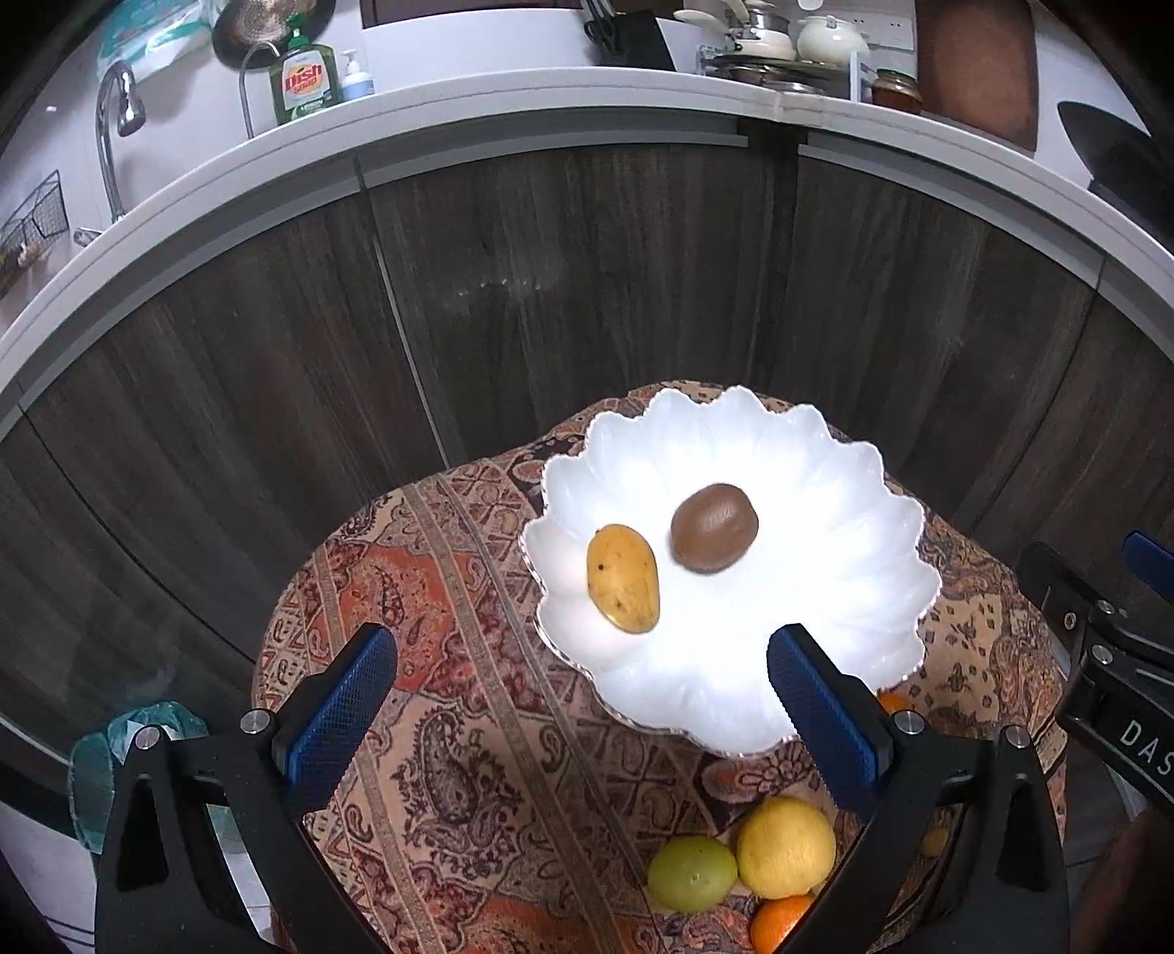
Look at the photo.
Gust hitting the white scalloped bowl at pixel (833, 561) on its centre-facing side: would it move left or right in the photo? Right.
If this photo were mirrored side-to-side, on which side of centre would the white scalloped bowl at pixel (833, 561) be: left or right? Left.
